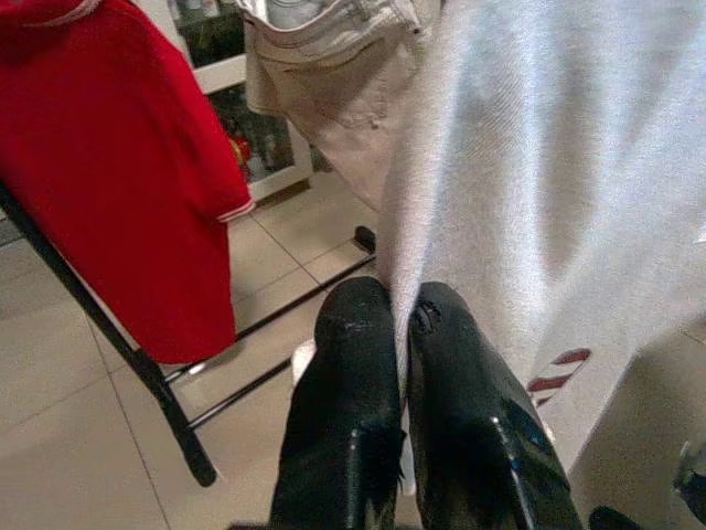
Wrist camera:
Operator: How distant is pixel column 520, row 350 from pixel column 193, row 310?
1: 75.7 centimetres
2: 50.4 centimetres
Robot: 1
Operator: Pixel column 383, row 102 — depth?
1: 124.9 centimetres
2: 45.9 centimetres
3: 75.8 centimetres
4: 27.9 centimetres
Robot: 3
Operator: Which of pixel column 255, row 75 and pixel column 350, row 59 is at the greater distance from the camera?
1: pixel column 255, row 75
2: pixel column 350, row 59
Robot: 1
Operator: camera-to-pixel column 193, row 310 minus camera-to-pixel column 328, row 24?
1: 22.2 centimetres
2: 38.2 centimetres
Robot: 1
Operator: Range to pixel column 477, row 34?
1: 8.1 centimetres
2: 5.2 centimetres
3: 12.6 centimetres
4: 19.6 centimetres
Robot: 1
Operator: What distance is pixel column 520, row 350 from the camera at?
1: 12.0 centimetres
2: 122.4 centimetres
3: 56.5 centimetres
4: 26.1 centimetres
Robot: 1
